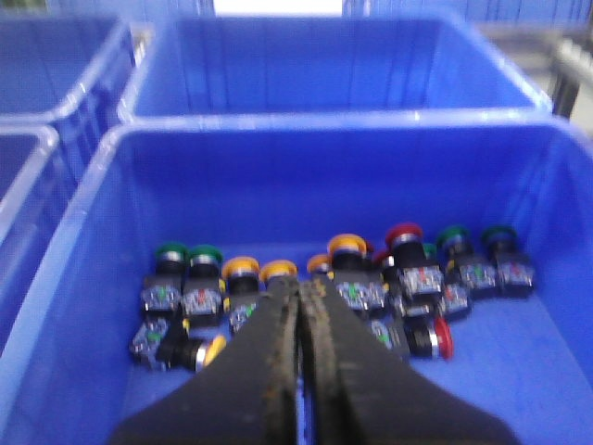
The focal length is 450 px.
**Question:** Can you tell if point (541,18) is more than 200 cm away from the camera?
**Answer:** No.

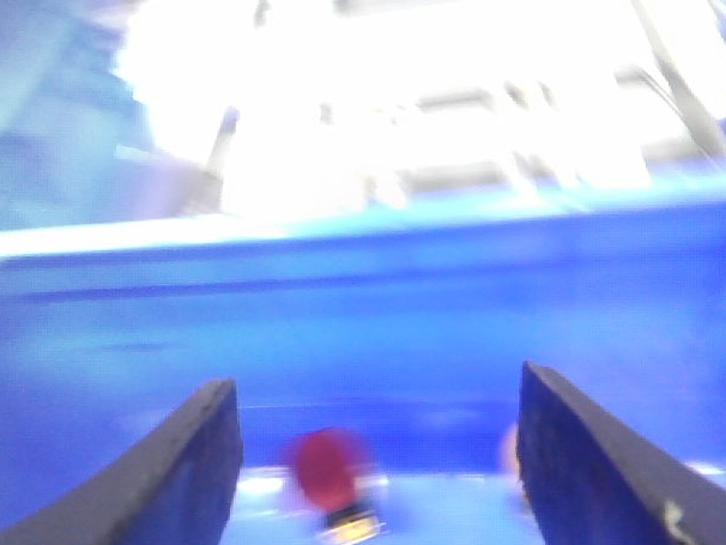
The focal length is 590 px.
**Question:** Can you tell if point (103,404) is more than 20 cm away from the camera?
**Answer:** Yes.

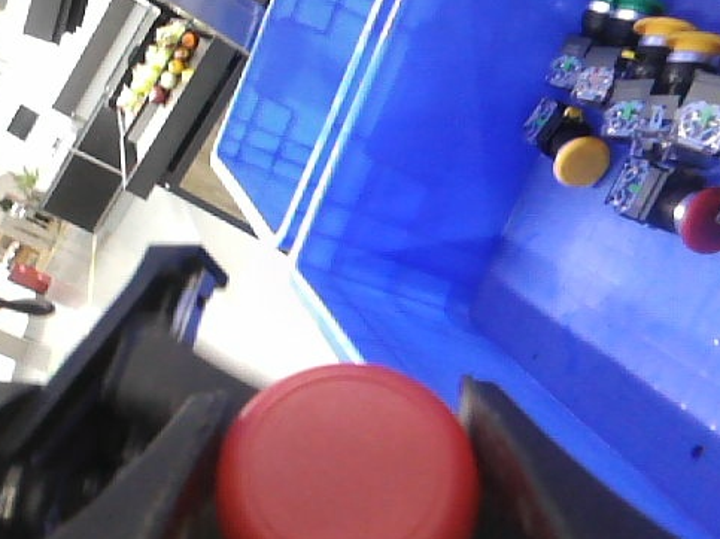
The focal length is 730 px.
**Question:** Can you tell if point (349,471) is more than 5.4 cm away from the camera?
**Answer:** Yes.

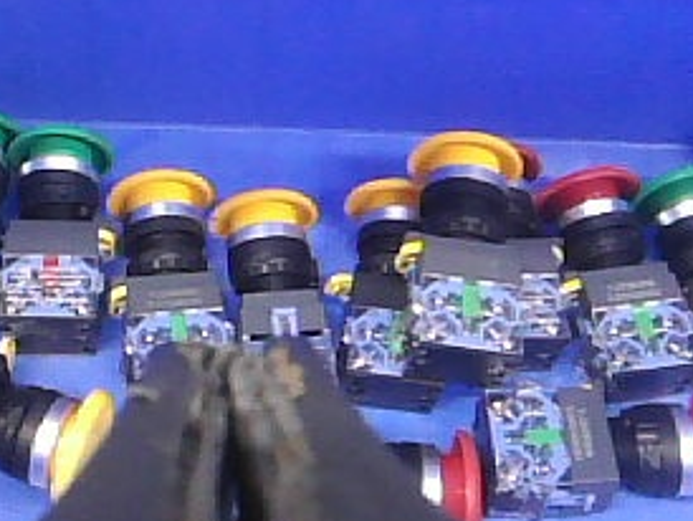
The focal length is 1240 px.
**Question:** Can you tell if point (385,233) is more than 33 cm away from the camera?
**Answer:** Yes.

